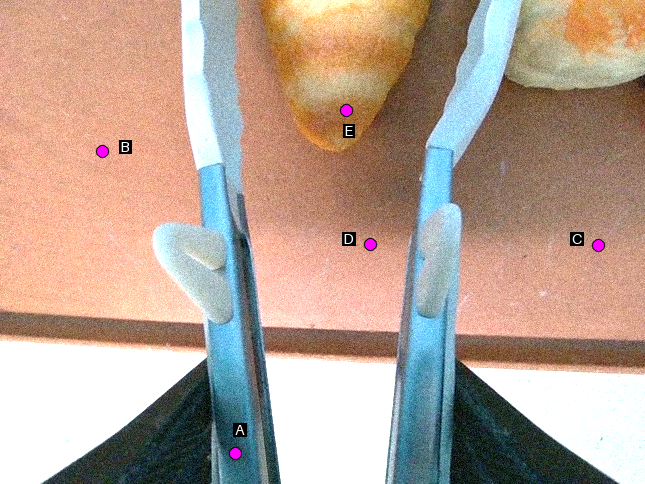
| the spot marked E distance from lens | 13.8 centimetres |
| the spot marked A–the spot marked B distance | 15.4 centimetres |
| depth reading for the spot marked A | 7.6 centimetres |
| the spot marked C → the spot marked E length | 11.7 centimetres |
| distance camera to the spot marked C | 16.0 centimetres |
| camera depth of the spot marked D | 17.0 centimetres |
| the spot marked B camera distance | 17.8 centimetres |
